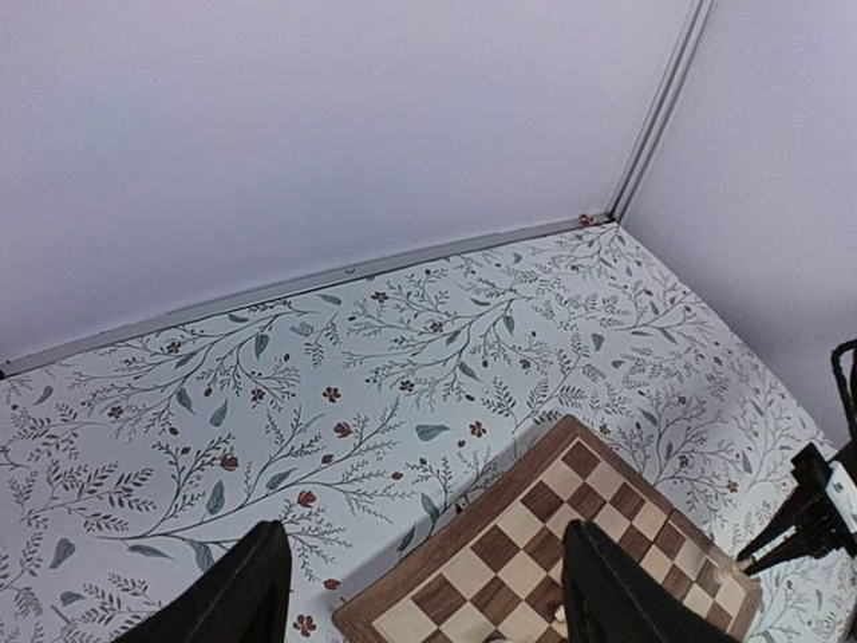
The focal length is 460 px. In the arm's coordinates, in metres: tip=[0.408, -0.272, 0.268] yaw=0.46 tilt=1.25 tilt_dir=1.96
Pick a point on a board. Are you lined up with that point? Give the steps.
Board: at (484, 582)
Where the gripper would land if it went straight down: (357, 639)
Error right in the picture ≈ 0.089 m
Error up in the picture ≈ 0.045 m
Picture right, in the arm's axes = (cos(yaw), sin(yaw)) = (cos(0.46), sin(0.46)) = (0.896, 0.444)
Picture up, in the arm's axes = (-sin(yaw), cos(yaw)) = (-0.444, 0.896)
Move = error right × picture right + error up × picture up = 0.089 × (0.896, 0.444) + 0.045 × (-0.444, 0.896) = (0.060, 0.080) m
New position = tip + move = (0.408, -0.272) + (0.060, 0.080) = (0.468, -0.192) m
Length of the move = √(0.060² + 0.080²) = 0.100 m
Lined up (within 0.02 m)? 0.100 ≥ 0.02, so no
